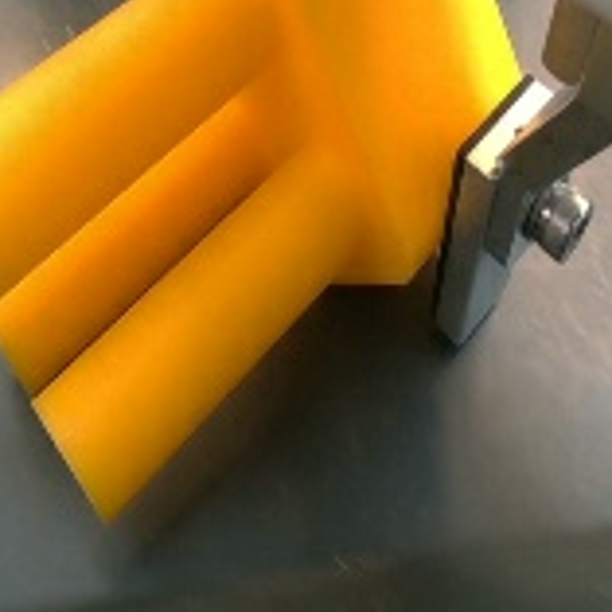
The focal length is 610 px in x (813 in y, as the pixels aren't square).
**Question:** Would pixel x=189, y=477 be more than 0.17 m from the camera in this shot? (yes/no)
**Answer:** No.

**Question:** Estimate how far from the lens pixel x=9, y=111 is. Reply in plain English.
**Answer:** About 0.087 m from the camera.

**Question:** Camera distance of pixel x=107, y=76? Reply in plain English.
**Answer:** Depth: 0.091 m.

